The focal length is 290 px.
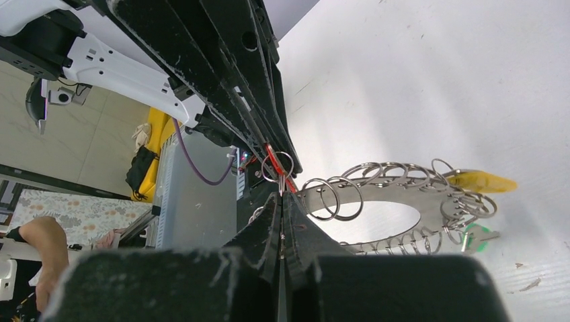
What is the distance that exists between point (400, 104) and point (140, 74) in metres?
0.39

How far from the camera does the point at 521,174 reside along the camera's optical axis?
10.38 inches

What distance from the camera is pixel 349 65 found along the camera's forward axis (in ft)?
1.60

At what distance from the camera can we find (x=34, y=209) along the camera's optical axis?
2.05m

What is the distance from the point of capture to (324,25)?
1.907 ft

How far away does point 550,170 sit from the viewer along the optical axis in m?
0.25

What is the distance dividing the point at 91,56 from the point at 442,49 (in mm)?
483

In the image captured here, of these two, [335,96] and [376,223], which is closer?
[376,223]

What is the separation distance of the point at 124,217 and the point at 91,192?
13.81 inches

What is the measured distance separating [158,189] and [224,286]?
3.259 ft

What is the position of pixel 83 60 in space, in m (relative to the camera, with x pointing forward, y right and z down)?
(0.408, -0.286, -0.147)

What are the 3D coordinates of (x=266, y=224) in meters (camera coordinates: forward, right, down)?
(0.099, -0.006, 0.021)

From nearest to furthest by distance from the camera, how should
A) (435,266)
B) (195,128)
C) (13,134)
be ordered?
(435,266) → (195,128) → (13,134)

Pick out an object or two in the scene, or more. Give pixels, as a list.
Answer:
- yellow-headed key [481, 179]

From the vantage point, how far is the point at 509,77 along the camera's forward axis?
0.30 metres

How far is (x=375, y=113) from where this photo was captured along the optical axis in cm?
41.2

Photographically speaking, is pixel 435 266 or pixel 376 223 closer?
pixel 435 266

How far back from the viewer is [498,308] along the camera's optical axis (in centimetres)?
3.0
